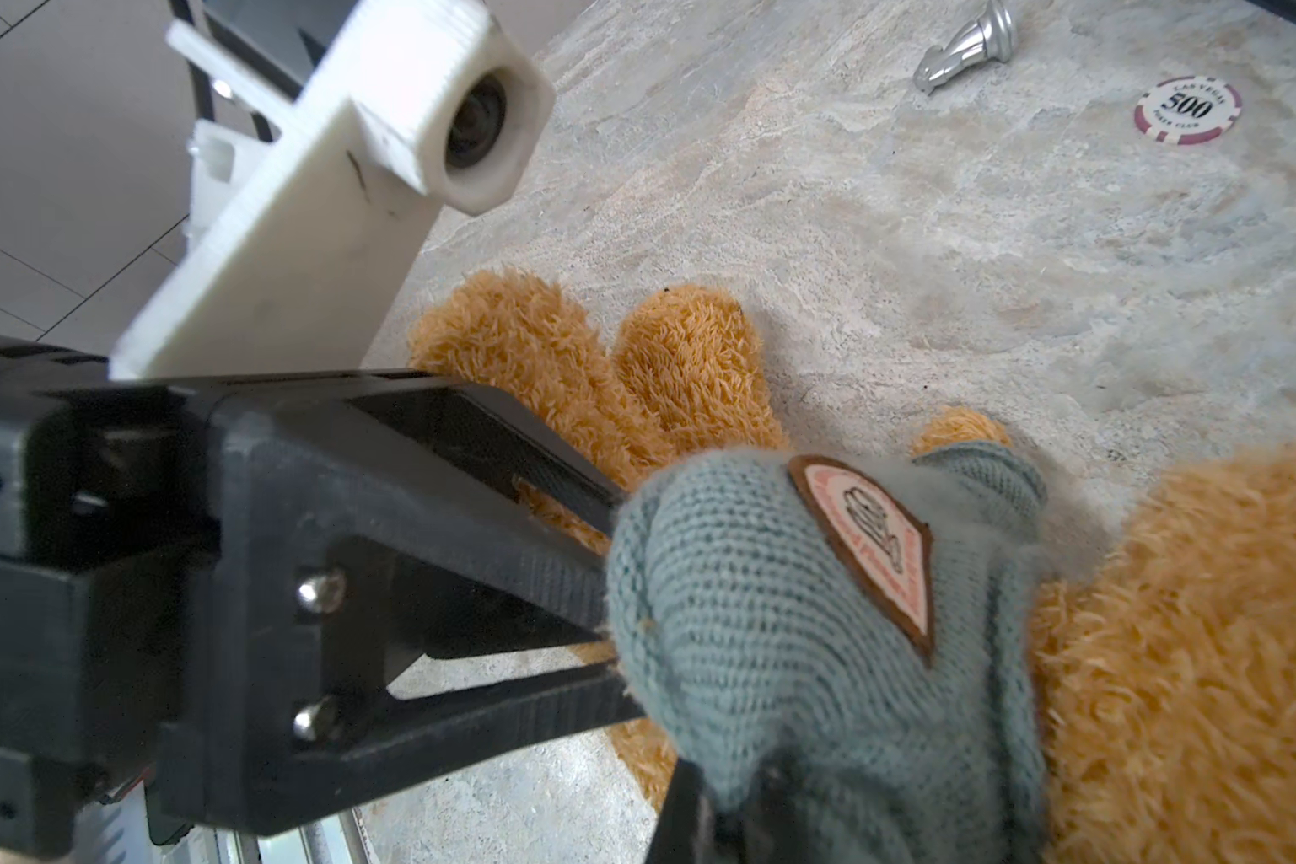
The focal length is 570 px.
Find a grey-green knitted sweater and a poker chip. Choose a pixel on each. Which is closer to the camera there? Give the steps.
Grey-green knitted sweater: at (768, 661), depth ≈ 7.6 cm
Poker chip: at (1190, 110), depth ≈ 26.8 cm
Compare the depths: 7.6 < 26.8
Closer to the camera: grey-green knitted sweater
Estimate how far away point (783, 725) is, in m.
0.075
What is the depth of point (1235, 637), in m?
0.082
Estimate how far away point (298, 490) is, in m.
0.086
